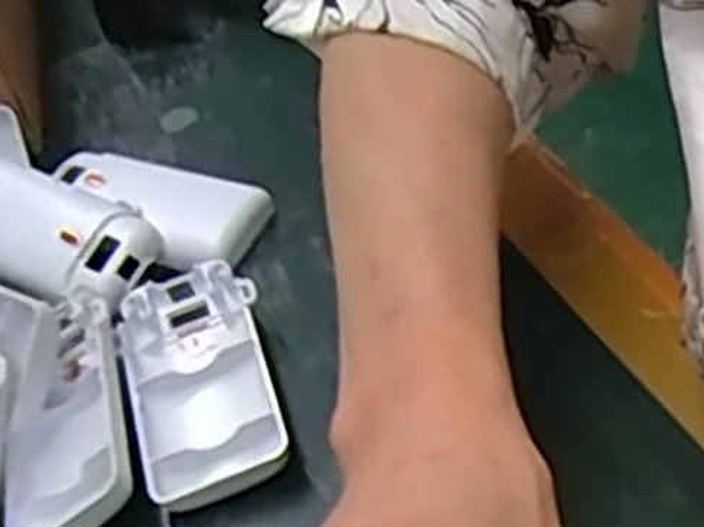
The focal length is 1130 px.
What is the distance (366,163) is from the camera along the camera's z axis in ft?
1.070

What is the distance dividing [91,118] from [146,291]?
13.7 centimetres

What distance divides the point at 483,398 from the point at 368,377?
0.112 ft

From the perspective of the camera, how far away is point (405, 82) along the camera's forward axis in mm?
336

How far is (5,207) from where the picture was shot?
460 millimetres

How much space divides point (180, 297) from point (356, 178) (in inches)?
5.23

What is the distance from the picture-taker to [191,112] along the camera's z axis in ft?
1.731

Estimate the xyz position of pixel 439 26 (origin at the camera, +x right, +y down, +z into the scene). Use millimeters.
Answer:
(27, -72, 342)

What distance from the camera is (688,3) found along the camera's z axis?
26.2cm

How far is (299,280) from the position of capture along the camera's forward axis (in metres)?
0.442

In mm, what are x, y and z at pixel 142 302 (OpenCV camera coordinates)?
(-76, 14, 431)

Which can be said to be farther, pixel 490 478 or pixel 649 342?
pixel 649 342

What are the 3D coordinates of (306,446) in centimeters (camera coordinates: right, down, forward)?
(-1.4, 6.1, 38.6)

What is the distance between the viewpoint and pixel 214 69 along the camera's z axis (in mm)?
551

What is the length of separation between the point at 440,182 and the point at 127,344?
0.156m

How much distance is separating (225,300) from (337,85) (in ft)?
0.346

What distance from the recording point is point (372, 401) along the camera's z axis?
0.280 m

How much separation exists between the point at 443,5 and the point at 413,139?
0.048 m

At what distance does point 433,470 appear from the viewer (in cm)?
24.3
